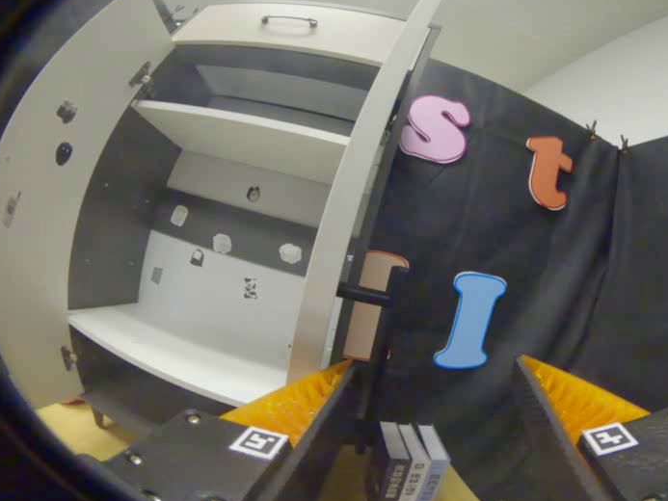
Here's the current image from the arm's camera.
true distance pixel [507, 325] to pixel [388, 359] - 36.8 centimeters
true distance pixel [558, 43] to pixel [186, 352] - 243.9 centimeters
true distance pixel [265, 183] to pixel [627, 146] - 126.7 centimeters
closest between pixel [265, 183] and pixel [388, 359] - pixel [265, 183]
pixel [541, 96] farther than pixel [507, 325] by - 74.2 centimeters
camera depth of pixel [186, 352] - 53.8 centimeters
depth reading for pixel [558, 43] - 115.4 centimeters
